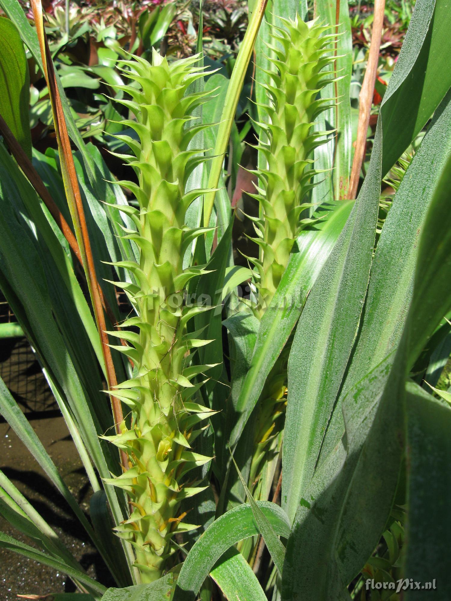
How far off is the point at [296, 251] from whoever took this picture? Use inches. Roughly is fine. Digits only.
19
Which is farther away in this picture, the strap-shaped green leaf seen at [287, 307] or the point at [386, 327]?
strap-shaped green leaf seen at [287, 307]
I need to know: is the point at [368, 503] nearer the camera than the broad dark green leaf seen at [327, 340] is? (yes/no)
yes
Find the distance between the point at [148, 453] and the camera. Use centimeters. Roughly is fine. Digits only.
38
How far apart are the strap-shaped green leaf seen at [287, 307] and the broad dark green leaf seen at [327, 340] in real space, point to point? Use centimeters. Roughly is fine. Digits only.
6
